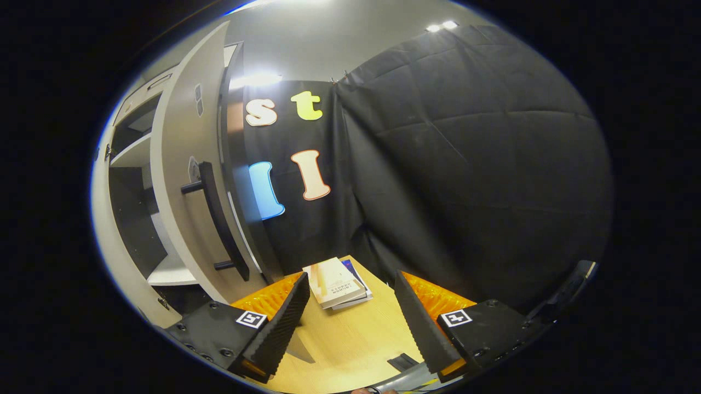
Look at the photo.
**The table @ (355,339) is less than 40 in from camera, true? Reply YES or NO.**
YES

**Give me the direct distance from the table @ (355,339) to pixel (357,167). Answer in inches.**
40.8 in

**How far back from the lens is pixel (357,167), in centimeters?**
108.8 cm

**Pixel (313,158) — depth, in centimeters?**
103.5 cm

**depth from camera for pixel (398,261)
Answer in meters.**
1.128 m

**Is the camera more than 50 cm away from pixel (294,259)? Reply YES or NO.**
YES

